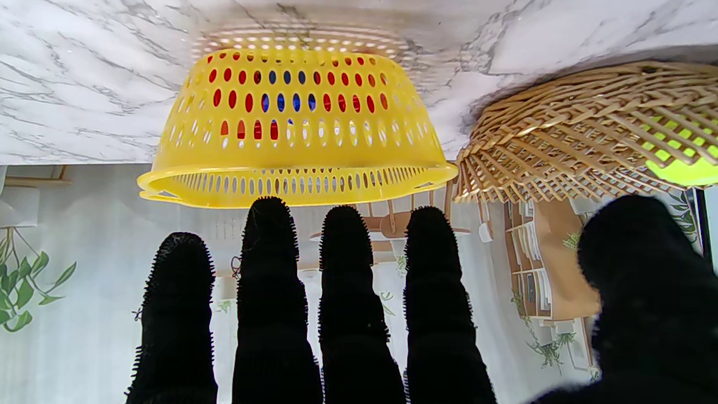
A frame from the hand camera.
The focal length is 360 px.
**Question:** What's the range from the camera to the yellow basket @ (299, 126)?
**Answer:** Approximately 15.5 centimetres.

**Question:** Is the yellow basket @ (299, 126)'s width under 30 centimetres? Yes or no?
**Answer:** Yes.

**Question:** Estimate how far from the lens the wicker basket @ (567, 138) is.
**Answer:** Approximately 22.6 centimetres.

